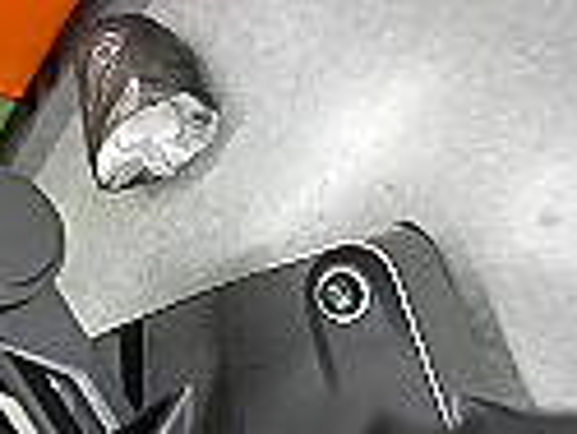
### So how far is the trash bag at (140, 71) from the floor at (399, 117) in m? Just the number.
0.483

### How far back from the point at (486, 316) is the floor at (399, 117) along the optical axis in m? Just the number.
0.095

### Say which is more distant from the camera: the point at (136, 307) or the trash bag at (140, 71).
point at (136, 307)

